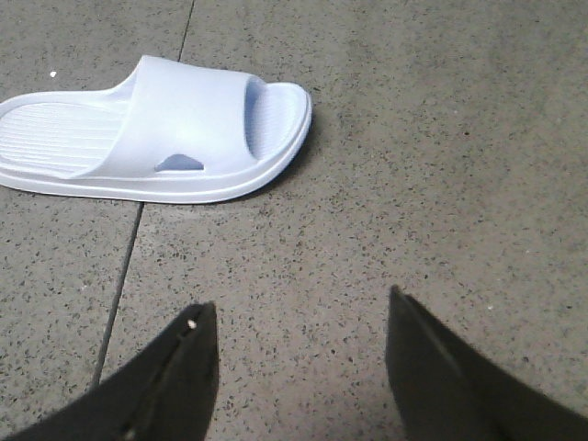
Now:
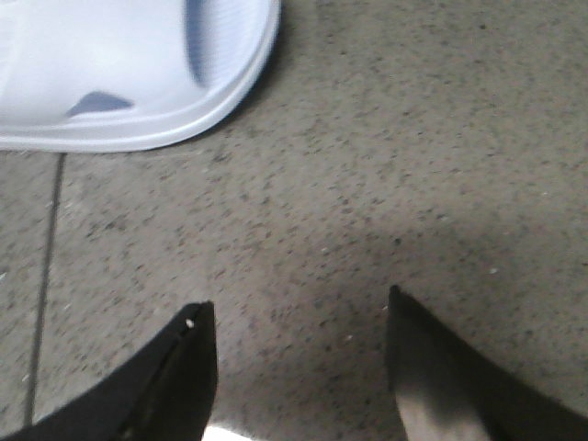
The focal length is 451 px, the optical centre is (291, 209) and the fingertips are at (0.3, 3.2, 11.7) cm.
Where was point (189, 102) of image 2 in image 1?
[243, 167]
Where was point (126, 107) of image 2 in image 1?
[198, 168]
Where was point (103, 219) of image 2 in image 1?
[170, 250]
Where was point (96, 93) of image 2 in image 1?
[179, 155]
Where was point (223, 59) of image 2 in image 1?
[269, 141]
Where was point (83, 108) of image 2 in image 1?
[166, 166]
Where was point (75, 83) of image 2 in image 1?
[165, 146]
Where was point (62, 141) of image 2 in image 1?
[145, 191]
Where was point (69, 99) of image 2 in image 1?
[158, 158]
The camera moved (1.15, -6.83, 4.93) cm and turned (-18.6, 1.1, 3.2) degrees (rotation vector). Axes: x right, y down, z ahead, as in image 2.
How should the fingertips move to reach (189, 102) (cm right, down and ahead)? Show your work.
In image 1: (243, 167)
Lens distortion: small
Corrected for the turn = (243, 167) rotated by (18.6, -1.1, -3.2) degrees = (223, 12)
Shift in y = 12 - 102 = -90 px
Pixels from centre = 12 - 209 = -197 px
Depth = (focal length * move down - pixels from centre * move ahead) / shift = (451 * (-6.83) - (-197) * 4.93) / (-90) = (-3080.33 - (-971.21)) / (-90) = -2109.12 / (-90) = 23.4 cm
Right of the camera = (x - centre x) * depth / focal length = (189 - 291) * 23.4 / 451 = -5.3 cm
Down from the camera = (y - centre y) * depth / focal length = (102 - 209) * 23.4 / 451 = -5.6 cm
Offset = (right, down, depth) - fingertips = (-5.3, -5.6, 23.4) - (0.3, 3.2, 11.7) = (-5.6, -8.8, 11.7) cm
Between the fingers? no
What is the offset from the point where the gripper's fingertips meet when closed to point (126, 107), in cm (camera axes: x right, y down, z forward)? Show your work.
In image 1: (198, 168)
Lens distortion: small
Corrected for the turn = (198, 168) rotated by (18.6, -1.1, -3.2) degrees = (174, 16)
Shift in y = 16 - 107 = -91 px
Pixels from centre = 16 - 209 = -193 px
Depth = (focal length * move down - pixels from centre * move ahead) / shift = (451 * (-6.83) - (-193) * 4.93) / (-91) = (-3080.33 - (-951.49)) / (-91) = -2128.84 / (-91) = 23.4 cm
Right of the camera = (x - centre x) * depth / focal length = (126 - 291) * 23.4 / 451 = -8.6 cm
Down from the camera = (y - centre y) * depth / focal length = (107 - 209) * 23.4 / 451 = -5.3 cm
Offset = (right, down, depth) - fingertips = (-8.6, -5.3, 23.4) - (0.3, 3.2, 11.7) = (-8.9, -8.5, 11.7) cm
Between the fingers? no
